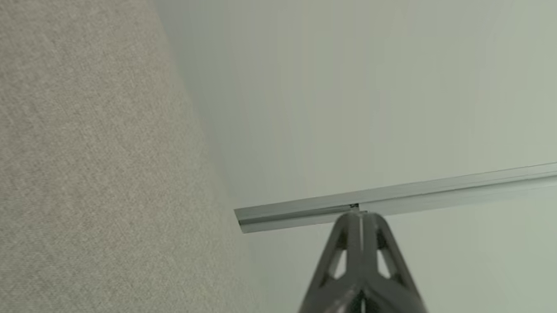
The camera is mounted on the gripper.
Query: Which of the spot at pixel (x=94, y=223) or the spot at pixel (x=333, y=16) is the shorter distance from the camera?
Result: spot at pixel (x=94, y=223)
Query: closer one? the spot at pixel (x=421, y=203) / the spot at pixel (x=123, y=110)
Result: spot at pixel (x=123, y=110)
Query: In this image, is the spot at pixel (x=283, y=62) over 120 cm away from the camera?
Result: No
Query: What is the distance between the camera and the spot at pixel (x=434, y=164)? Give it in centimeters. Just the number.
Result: 63.6
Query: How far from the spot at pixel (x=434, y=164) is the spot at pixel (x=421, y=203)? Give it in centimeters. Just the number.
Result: 8.0
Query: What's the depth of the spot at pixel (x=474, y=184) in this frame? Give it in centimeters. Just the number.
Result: 64.2
